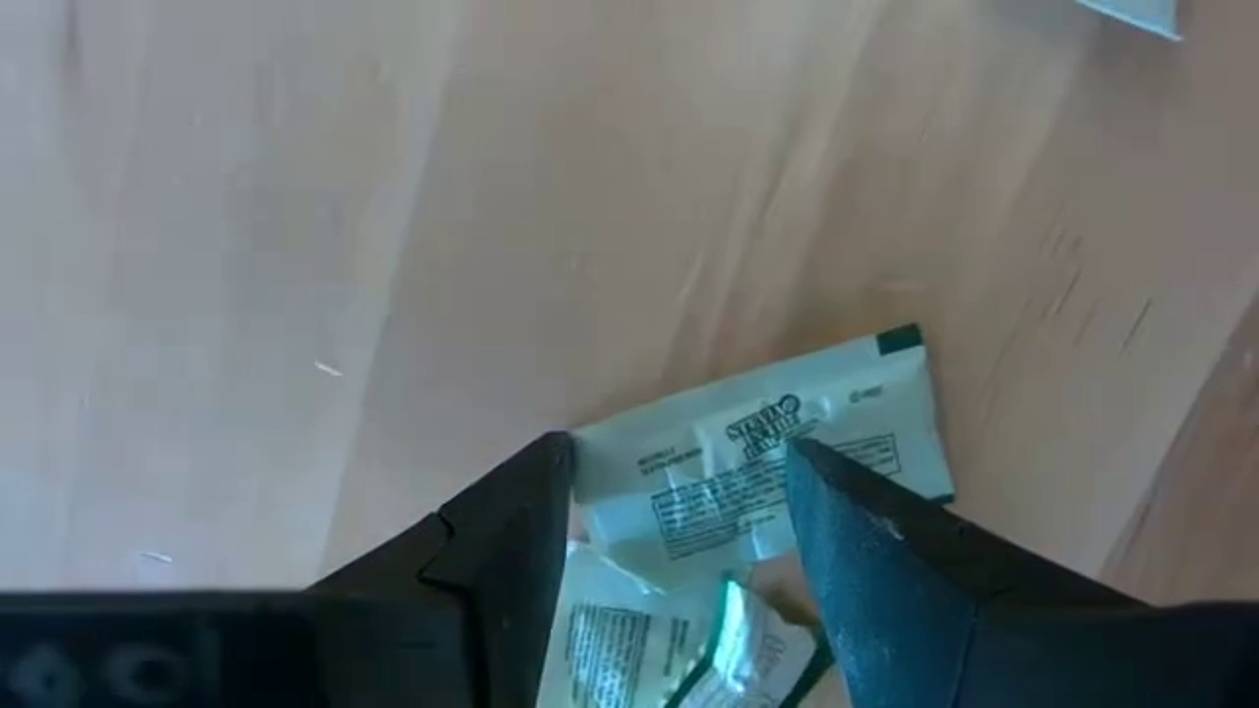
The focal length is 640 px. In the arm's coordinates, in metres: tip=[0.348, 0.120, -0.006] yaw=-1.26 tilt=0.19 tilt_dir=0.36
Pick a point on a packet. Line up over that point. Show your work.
Packet: pixel (679, 492)
Spot straight below the gripper: (693, 471)
Gap right in the image: about -0.003 m
Gap up in the image: about 0.000 m
Image right, in the arm's axes = (cos(yaw), sin(yaw)) = (cos(-1.26), sin(-1.26)) = (0.306, -0.952)
Image up, in the arm's axes = (-sin(yaw), cos(yaw)) = (0.952, 0.306)
Move = gap right * image right + gap up * image up = -0.003 * (0.306, -0.952) + 0.000 * (0.952, 0.306) = (-0.001, 0.003) m
New position = tip + move = (0.348, 0.120) + (-0.001, 0.003) = (0.347, 0.123) m
Length of the move = sqrt((-0.001)^2 + 0.003^2) = 0.003 m
Lined up to begin with (within 0.02 m)? 0.003 < 0.02, so yes
